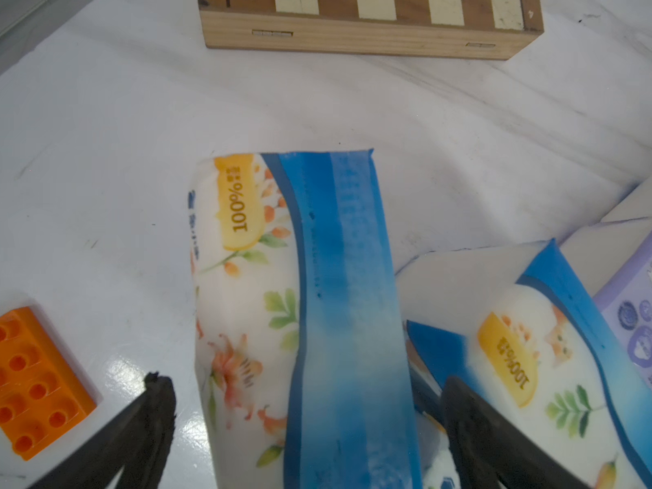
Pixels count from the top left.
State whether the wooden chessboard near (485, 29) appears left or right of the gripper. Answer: right
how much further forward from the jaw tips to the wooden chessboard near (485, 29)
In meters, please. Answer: 0.167
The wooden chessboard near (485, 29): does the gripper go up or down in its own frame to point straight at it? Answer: up
